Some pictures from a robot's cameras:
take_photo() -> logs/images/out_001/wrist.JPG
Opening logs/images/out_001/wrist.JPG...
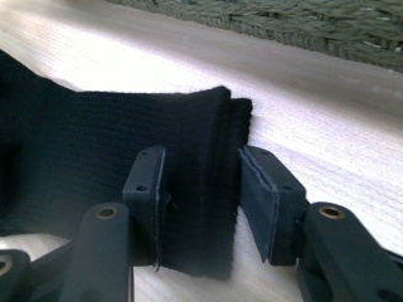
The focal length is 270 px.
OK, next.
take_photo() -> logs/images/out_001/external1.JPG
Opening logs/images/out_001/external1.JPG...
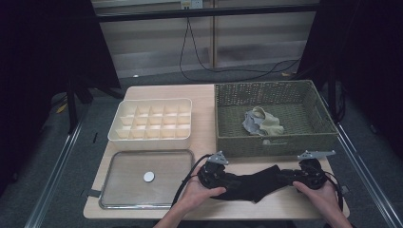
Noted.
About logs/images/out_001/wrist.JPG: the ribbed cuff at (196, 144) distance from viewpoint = 3.8 inches
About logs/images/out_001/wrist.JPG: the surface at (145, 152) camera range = 3.5 inches
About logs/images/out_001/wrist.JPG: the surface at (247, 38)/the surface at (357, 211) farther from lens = the surface at (247, 38)
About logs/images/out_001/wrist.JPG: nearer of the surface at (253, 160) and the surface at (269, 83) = the surface at (253, 160)
